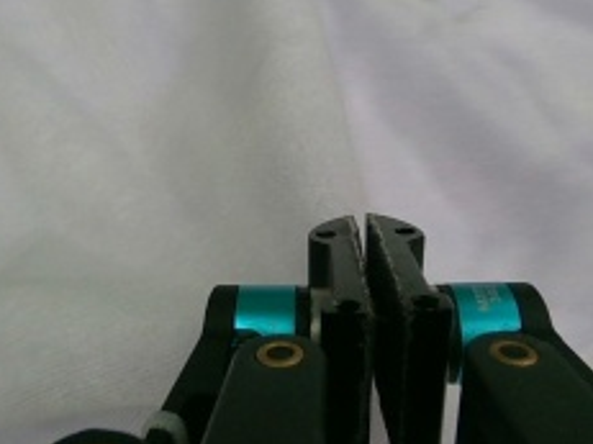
distant one of the surface at (88, 150), the surface at (68, 311) ... The surface at (88, 150)
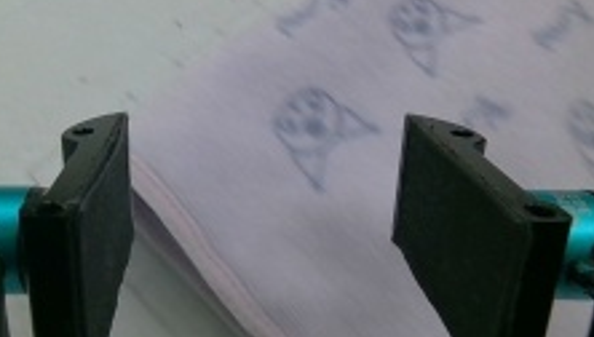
distant one of the surface at (17, 41), the surface at (520, 287) ... The surface at (17, 41)
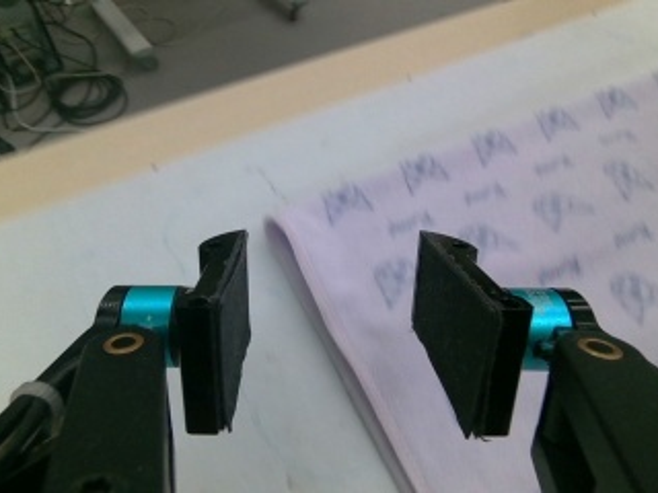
distant one of the surface at (62, 459), the surface at (379, 391) ... The surface at (379, 391)
